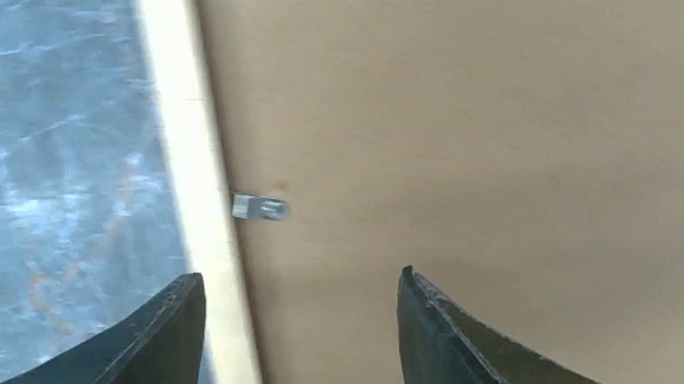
- range to the small metal clip from gripper tips: 5 cm
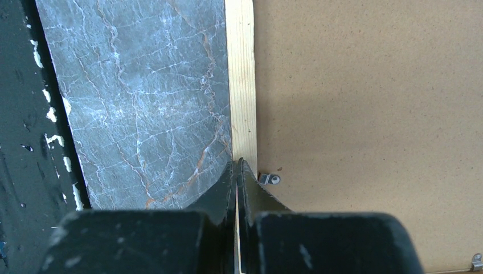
- range to the small metal clip near [267, 179] from gripper tips: 3 cm
